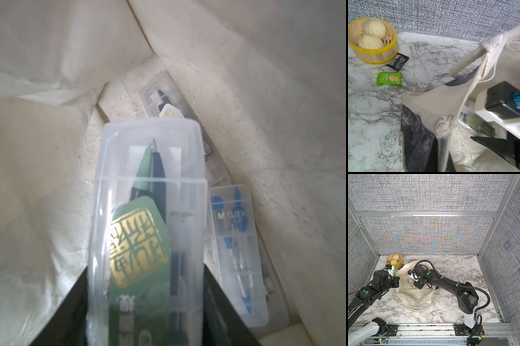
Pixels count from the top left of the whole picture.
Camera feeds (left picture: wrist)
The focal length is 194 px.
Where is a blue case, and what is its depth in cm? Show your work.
Location: (237, 249)
Edge pixels: (214, 261), (259, 252)
Apparent size = √((259 - 214)² + (261 - 252)²) = 46 px
True size ≈ 4.6 cm
Distance from the camera = focal length × true size / apparent size = 194 × 4.6 / 46 = 19.4 cm
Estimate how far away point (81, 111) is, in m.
0.215
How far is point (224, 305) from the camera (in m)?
0.073
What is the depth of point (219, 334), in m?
0.067
